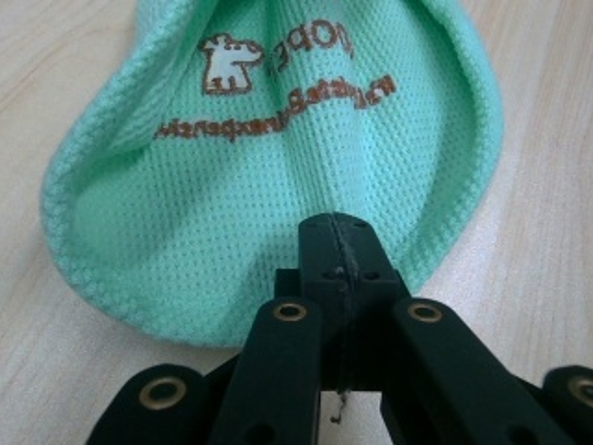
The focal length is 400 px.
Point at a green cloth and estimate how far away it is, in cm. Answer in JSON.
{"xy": [286, 110], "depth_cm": 10.3}
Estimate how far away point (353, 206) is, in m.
0.10
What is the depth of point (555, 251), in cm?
12.5
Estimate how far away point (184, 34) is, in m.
0.10
